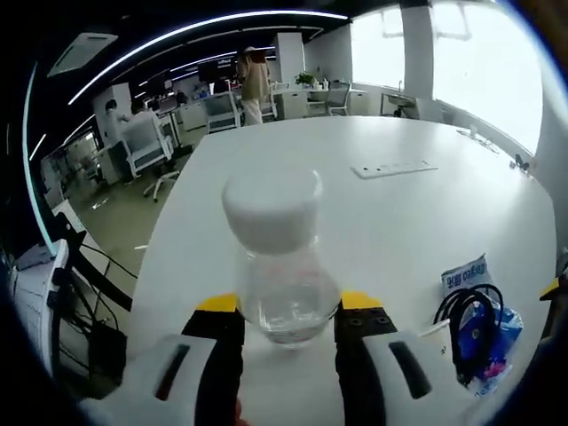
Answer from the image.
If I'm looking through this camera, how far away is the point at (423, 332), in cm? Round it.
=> approximately 14 cm
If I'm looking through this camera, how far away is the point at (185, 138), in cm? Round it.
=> approximately 375 cm
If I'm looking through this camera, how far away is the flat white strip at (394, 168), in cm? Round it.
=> approximately 41 cm
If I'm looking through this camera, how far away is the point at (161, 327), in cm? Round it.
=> approximately 16 cm
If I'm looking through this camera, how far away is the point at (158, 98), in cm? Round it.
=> approximately 225 cm
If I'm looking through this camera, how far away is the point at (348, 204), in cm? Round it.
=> approximately 32 cm
